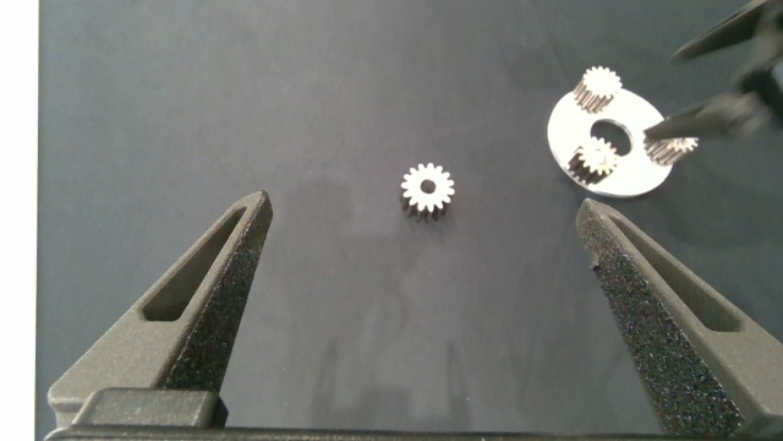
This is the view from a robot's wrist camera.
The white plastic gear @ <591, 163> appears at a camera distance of 16 in.
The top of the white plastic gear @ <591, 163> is 1 in above the work surface.
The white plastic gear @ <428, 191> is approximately 2 in in width.
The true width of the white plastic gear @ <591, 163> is 2 in.
